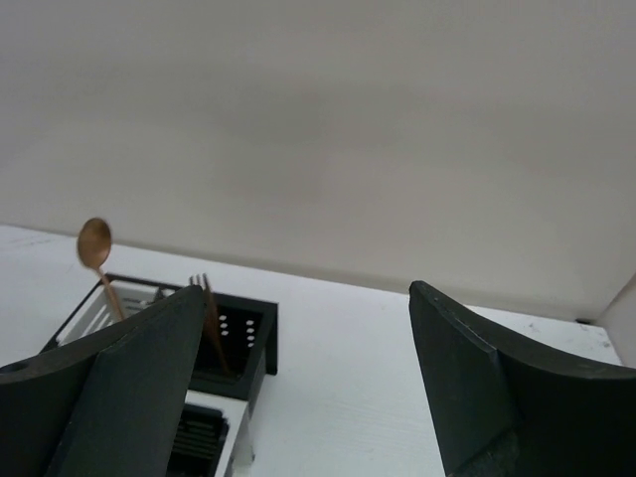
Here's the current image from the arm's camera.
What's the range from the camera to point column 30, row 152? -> Around 54.6 centimeters
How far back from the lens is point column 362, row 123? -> Around 45.5 centimeters
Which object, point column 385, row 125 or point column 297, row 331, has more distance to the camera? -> Point column 297, row 331
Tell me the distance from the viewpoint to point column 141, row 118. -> Around 49.0 centimeters
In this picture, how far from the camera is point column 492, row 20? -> Around 37.1 centimeters
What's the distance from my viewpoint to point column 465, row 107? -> Around 42.6 centimeters
